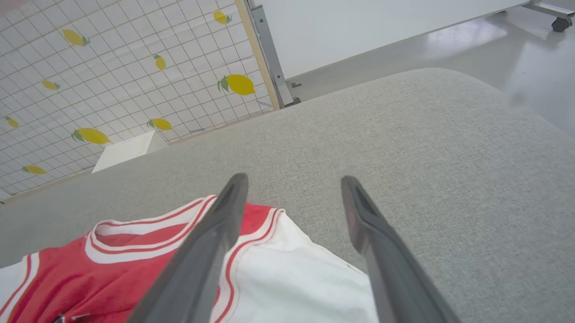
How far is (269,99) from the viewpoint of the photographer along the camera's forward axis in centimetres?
88.1

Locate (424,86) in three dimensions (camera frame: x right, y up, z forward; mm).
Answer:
(198, 109, 341)

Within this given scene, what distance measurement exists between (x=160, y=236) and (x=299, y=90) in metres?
0.924

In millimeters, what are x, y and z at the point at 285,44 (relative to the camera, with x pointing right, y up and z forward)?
(-4, 458, 924)

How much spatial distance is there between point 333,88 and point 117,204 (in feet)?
2.915

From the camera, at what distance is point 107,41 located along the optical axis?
0.666m

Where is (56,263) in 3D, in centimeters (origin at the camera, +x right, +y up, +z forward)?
(-23.6, -10.5, 23.5)

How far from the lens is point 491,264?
6.97 inches

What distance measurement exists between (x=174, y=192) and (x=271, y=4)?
31.15 inches

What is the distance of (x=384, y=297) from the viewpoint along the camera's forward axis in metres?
0.066

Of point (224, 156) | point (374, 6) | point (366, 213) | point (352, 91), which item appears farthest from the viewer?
point (374, 6)

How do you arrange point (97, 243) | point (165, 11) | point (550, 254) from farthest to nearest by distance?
point (165, 11) > point (97, 243) > point (550, 254)

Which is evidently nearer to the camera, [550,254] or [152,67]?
[550,254]

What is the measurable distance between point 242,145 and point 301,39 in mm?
744

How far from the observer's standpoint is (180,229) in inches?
9.71

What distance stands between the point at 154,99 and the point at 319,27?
2.159 feet

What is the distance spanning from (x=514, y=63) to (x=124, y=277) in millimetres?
1288

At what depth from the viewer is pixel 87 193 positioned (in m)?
0.361

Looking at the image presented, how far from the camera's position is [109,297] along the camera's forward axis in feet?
0.639

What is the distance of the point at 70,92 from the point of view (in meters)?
0.746

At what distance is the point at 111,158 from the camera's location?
84.3 centimetres

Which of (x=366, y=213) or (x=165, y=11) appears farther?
(x=165, y=11)

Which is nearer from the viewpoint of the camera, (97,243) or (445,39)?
(97,243)
